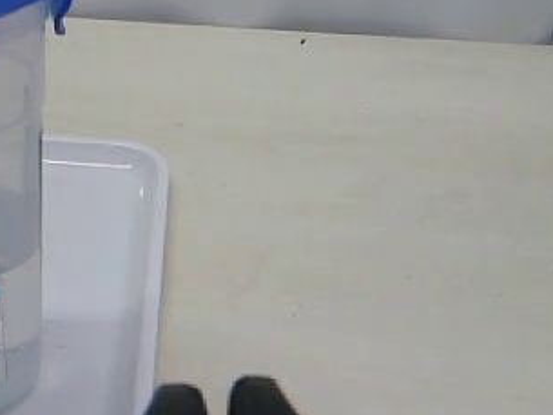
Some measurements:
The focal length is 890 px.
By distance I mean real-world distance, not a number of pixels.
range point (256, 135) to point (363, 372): 8.6 inches.
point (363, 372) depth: 16.2 inches.
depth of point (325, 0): 28.6 inches.
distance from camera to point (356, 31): 29.3 inches.
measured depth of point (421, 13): 29.1 inches.
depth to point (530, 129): 25.3 inches.
